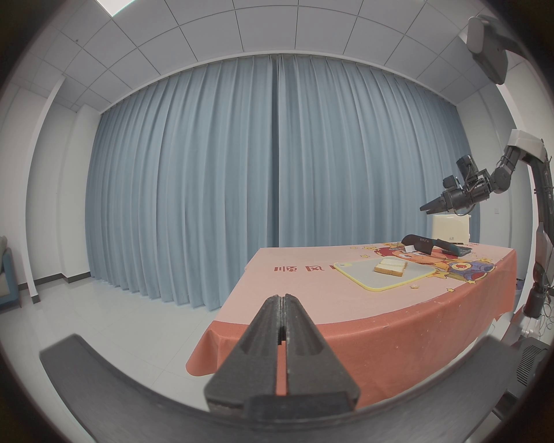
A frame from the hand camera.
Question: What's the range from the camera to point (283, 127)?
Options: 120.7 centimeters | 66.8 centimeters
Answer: 120.7 centimeters

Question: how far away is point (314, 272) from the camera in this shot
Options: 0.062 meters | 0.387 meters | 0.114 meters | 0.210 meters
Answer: 0.387 meters

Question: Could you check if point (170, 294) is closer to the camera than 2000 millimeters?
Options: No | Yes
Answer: Yes

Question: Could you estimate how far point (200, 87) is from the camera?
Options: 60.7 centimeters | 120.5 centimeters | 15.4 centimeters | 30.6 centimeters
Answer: 120.5 centimeters

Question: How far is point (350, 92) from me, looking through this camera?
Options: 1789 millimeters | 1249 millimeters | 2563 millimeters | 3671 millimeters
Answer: 1249 millimeters

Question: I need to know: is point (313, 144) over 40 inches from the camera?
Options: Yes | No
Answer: Yes

